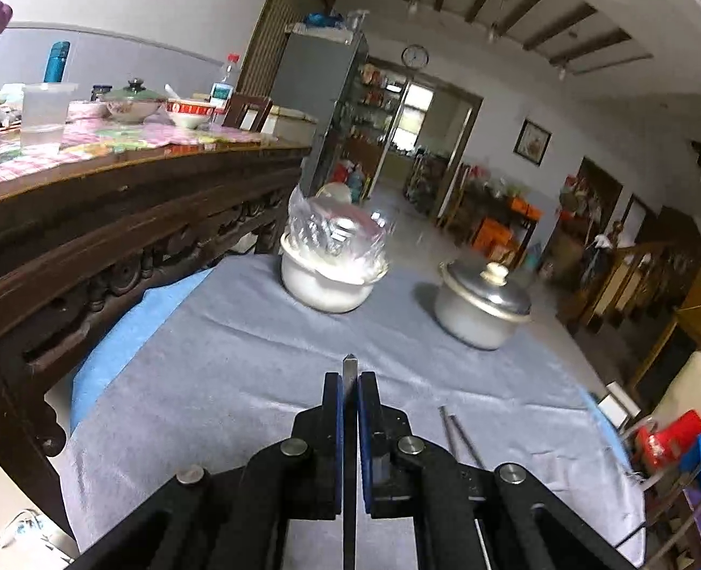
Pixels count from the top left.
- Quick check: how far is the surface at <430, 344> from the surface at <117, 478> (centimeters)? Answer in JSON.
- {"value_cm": 50}
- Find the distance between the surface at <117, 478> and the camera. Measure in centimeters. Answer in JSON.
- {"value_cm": 19}
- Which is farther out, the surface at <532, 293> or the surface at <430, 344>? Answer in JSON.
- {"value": "surface at <532, 293>"}
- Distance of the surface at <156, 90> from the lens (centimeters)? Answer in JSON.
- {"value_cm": 128}
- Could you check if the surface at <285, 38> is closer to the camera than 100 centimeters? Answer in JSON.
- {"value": false}
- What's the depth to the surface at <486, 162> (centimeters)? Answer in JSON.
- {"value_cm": 424}
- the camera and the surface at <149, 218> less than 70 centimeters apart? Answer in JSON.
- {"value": true}
